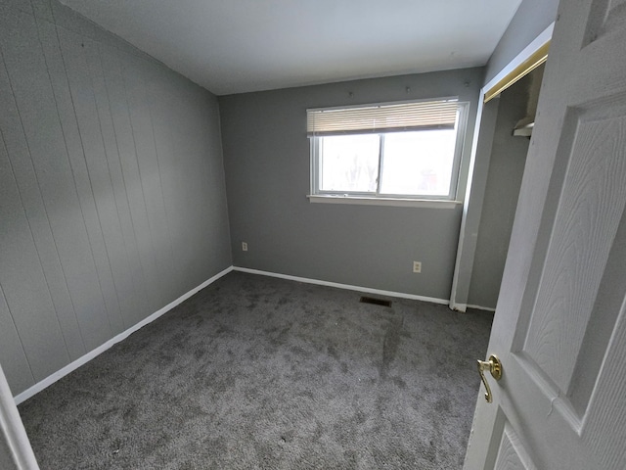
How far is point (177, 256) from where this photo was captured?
256cm

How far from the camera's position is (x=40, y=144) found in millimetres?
1506

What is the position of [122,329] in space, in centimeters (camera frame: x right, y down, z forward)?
(-162, 81, 208)

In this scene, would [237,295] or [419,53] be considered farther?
[237,295]

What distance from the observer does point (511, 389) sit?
1.99ft

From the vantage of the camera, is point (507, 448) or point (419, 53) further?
point (419, 53)

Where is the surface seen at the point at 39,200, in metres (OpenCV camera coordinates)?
(-1.72, -0.22, 1.53)

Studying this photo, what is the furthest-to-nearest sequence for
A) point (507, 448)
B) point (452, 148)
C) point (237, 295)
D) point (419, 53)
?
point (237, 295)
point (452, 148)
point (419, 53)
point (507, 448)

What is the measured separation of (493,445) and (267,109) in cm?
305

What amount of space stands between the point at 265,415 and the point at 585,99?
180 centimetres

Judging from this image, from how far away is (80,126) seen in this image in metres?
1.69

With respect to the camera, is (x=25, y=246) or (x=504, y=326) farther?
(x=25, y=246)

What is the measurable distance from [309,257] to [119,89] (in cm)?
231

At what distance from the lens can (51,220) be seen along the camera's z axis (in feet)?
5.22

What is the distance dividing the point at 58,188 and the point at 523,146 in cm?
355

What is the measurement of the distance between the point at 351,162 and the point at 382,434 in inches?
90.5

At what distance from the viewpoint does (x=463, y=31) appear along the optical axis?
1.65 m

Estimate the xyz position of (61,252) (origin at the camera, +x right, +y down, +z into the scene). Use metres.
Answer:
(-1.71, 0.12, 1.65)

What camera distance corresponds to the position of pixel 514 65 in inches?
55.4

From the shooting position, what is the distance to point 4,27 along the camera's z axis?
1331 mm

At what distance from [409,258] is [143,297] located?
2.63 meters

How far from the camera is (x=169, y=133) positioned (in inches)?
92.3

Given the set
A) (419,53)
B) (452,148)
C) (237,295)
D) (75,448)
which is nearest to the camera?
(75,448)
